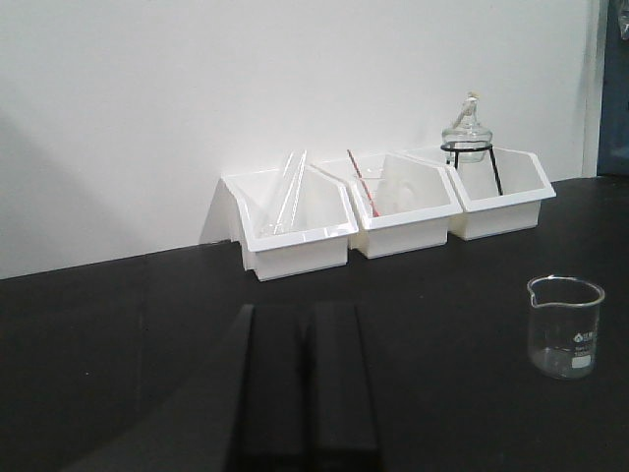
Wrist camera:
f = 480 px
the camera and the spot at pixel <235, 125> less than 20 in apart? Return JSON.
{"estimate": false}
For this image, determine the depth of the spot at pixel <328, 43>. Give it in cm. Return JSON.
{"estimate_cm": 81.0}
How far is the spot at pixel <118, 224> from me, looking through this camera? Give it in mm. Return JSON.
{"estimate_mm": 781}
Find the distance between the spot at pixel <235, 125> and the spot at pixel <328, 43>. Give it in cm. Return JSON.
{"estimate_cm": 20.7}
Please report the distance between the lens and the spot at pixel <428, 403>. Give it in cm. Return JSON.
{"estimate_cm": 39.3}
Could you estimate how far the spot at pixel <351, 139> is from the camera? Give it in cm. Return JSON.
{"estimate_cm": 86.5}
